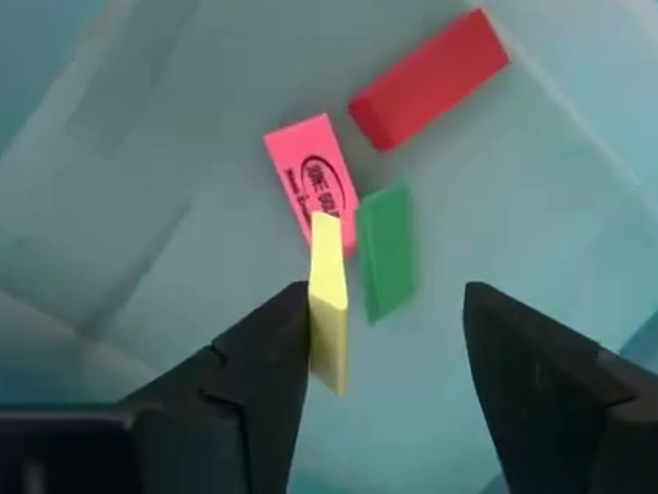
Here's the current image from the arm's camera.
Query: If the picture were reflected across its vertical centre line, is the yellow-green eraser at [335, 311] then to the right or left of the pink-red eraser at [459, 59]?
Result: right
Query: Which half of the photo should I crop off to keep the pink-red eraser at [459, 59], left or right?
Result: left
